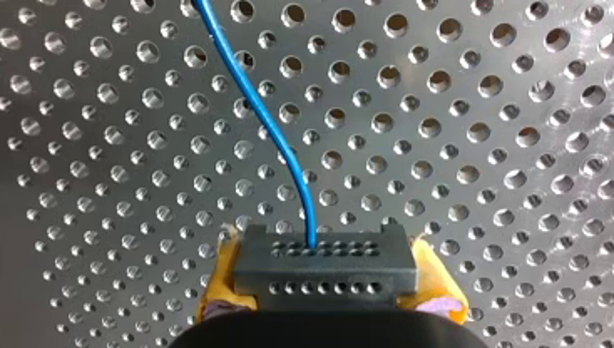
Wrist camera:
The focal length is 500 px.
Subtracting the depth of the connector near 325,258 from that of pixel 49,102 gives 10.9 cm.
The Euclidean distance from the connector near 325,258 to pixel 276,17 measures 11.4 cm.
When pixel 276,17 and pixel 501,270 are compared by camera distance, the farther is pixel 501,270.
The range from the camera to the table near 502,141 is 21.3 cm.
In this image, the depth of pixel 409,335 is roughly 8.4 cm.
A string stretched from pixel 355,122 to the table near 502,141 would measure 6.3 cm.
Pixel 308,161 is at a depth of 22.8 cm.
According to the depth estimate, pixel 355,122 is 21.7 cm from the camera.
